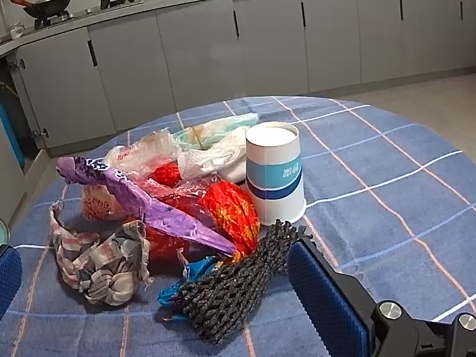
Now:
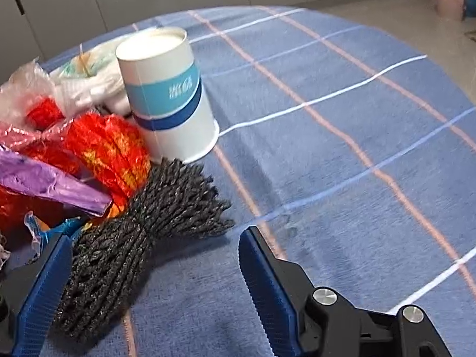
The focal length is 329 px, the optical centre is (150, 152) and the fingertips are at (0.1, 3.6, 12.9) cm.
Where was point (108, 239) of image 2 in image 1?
[246, 271]
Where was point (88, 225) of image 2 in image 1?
[221, 263]
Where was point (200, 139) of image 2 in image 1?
[295, 208]
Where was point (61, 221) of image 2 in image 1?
[202, 258]
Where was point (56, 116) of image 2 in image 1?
[175, 176]
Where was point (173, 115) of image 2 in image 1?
[281, 189]
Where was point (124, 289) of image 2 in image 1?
[252, 308]
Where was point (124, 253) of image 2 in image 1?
[256, 282]
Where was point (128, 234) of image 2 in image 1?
[259, 269]
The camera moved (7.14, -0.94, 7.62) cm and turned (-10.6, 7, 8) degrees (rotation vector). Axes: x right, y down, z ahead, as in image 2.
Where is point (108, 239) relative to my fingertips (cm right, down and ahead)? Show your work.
Match in image 1: (246, 271)
Lens distortion: too large to triangulate
Estimated depth ≈ 16.0 cm
Right of the camera = (x - centre x) × depth / focal length = (108 - 150) × 16.0 / 329 = -2.0 cm
Down from the camera = (y - centre y) × depth / focal length = (239 - 152) × 16.0 / 329 = 4.2 cm
Offset = (right, down, depth) - fingertips = (-2.0, 4.2, 16.0) - (0.1, 3.6, 12.9) = (-2.1, 0.6, 3.1) cm
Would closing now pinch that exact spot? no
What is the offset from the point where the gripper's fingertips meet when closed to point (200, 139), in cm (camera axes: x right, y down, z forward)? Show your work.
Match in image 1: (295, 208)
Lens distortion: too large to triangulate
Estimated depth ≈ 24.3 cm
Right of the camera = (x - centre x) × depth / focal length = (200 - 150) × 24.3 / 329 = 3.7 cm
Down from the camera = (y - centre y) × depth / focal length = (139 - 152) × 24.3 / 329 = -1.0 cm
Offset = (right, down, depth) - fingertips = (3.7, -1.0, 24.3) - (0.1, 3.6, 12.9) = (3.6, -4.6, 11.4) cm
Would closing now pinch that exact spot? no
